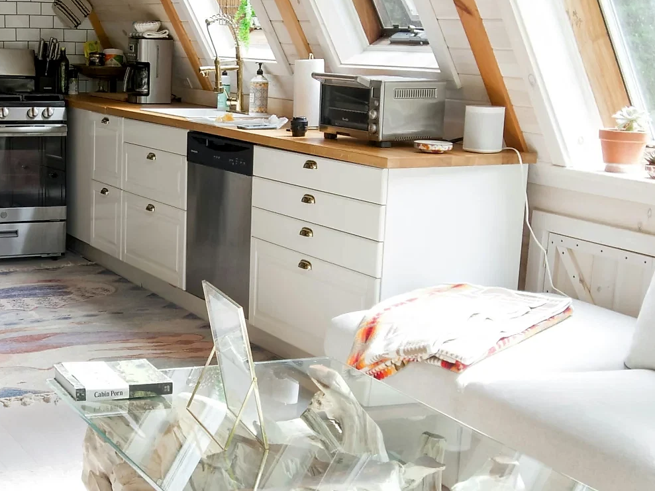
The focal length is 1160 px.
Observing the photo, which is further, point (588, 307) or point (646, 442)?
point (588, 307)

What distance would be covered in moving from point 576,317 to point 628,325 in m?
0.16

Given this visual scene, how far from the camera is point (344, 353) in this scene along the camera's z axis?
152 inches

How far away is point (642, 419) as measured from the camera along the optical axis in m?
2.93

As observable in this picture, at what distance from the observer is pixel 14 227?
6482 millimetres

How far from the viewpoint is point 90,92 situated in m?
7.03

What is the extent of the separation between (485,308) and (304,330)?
99cm

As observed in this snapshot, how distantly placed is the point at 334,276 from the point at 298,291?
0.91ft

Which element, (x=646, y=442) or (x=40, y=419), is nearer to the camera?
(x=646, y=442)

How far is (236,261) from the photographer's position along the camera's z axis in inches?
196

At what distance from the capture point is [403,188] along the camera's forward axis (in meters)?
4.12

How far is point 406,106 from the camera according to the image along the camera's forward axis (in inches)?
170

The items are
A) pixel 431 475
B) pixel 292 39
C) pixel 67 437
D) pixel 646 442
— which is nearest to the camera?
pixel 431 475

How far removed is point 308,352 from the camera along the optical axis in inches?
181

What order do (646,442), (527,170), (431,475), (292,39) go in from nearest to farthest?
(431,475) → (646,442) → (527,170) → (292,39)

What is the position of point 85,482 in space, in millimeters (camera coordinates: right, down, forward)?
(-568, 560, 2680)

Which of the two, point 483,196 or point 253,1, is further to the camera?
point 253,1

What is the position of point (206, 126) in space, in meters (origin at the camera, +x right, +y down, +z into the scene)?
(-0.54, -0.53, 5.18)

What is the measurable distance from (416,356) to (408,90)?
3.96 feet

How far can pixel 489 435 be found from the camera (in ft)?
10.2

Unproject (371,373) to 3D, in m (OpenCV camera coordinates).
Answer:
(0.13, 0.39, 3.61)

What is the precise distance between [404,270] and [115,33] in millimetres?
3786

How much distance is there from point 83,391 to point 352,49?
2978 mm
